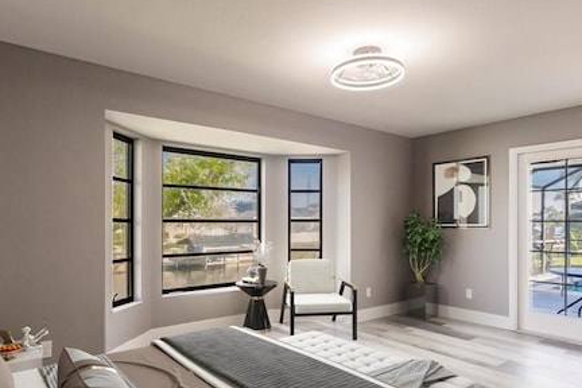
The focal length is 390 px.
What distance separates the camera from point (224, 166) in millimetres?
5138

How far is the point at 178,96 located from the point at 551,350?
4.50 m

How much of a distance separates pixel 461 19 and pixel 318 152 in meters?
2.89

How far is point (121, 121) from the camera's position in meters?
3.67

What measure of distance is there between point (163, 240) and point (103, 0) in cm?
275

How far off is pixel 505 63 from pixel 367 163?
7.81 ft

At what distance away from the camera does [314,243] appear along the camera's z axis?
5.59m

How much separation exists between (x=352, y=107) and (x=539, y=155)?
2328 mm

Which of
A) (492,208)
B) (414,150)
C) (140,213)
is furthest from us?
(414,150)

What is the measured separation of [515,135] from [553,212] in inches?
40.3

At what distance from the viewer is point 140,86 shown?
3515mm

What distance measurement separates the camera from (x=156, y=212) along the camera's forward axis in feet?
14.6

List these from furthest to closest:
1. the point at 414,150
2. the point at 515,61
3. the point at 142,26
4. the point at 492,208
the point at 414,150
the point at 492,208
the point at 515,61
the point at 142,26

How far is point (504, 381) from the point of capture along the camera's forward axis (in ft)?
10.5

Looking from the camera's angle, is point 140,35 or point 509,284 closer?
point 140,35

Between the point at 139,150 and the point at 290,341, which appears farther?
the point at 139,150

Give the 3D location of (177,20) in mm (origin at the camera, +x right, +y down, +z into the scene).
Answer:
(-734, -1102, 2609)

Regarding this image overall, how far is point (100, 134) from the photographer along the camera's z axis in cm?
326

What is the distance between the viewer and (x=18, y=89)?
114 inches

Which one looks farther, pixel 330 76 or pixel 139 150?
pixel 139 150

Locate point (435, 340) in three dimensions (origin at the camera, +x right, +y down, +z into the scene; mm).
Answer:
(1606, 1632, 4318)

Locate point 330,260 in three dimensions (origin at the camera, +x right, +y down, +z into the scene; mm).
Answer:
(523, 897, 5204)

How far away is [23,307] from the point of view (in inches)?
111
